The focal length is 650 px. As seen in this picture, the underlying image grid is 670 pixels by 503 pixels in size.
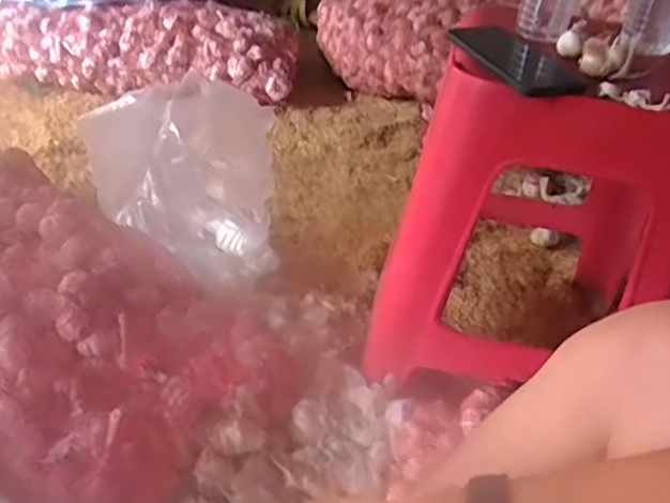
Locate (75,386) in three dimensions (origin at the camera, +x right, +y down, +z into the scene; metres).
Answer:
(-0.310, 0.162, 0.776)

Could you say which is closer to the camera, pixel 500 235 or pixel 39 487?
pixel 39 487

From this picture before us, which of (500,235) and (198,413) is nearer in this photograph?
(198,413)

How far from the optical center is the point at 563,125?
0.688 m

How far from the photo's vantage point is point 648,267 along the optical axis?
31.60 inches

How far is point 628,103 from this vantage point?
2.156 feet

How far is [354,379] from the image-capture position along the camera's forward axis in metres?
0.871

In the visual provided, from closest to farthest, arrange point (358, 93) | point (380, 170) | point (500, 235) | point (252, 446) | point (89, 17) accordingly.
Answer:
point (252, 446)
point (500, 235)
point (380, 170)
point (89, 17)
point (358, 93)

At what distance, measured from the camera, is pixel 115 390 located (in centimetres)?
79.4

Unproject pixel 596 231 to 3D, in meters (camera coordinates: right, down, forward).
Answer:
(0.412, -0.031, 1.023)

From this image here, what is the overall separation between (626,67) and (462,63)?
175 mm

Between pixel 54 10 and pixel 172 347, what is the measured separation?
1.260 meters

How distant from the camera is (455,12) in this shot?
1.633 metres

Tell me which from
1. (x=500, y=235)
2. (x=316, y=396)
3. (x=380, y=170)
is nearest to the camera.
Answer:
(x=316, y=396)

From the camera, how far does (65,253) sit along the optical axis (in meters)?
0.880

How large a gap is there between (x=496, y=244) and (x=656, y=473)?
0.949 metres

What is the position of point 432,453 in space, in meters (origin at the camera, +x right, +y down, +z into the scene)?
(0.108, 0.223, 0.717)

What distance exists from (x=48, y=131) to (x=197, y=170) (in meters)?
0.641

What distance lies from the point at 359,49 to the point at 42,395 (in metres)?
1.251

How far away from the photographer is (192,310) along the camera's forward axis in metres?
0.891

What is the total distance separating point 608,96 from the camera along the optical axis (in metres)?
0.668

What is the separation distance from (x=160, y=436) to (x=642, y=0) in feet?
4.325

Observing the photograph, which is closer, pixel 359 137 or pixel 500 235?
pixel 500 235
